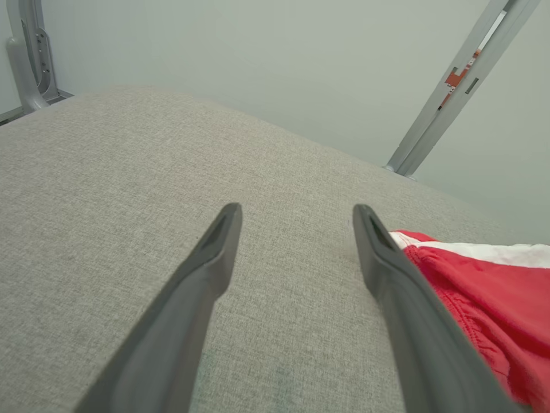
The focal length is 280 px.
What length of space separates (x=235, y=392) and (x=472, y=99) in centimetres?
69.6

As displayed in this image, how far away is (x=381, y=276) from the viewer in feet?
0.25

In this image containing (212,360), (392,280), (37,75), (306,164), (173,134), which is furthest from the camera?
(37,75)

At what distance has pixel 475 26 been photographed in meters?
0.49

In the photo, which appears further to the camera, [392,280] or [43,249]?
[43,249]

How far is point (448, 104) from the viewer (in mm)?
587

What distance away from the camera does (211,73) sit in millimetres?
679

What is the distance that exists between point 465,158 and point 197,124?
0.64 meters

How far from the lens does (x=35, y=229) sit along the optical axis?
195 millimetres

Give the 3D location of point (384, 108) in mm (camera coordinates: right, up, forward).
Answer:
(255, 228, 624)

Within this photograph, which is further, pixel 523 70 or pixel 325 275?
pixel 523 70

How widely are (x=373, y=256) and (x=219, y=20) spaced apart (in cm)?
69.1

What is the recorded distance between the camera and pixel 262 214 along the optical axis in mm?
255

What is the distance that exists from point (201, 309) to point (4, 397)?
14.4cm

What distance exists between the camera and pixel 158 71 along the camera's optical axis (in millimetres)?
711

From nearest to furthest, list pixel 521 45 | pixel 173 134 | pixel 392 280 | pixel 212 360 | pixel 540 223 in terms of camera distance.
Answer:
1. pixel 392 280
2. pixel 212 360
3. pixel 173 134
4. pixel 521 45
5. pixel 540 223

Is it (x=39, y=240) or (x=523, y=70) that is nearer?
(x=39, y=240)

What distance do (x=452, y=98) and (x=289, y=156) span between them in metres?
0.47

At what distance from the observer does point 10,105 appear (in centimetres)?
67.5

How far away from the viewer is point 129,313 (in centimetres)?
17.2

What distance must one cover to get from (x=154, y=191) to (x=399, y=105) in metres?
0.58

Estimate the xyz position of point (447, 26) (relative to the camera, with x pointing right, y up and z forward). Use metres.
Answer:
(0.335, 0.350, 0.502)

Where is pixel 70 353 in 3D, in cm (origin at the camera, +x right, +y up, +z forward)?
(-10.9, -7.8, 15.2)
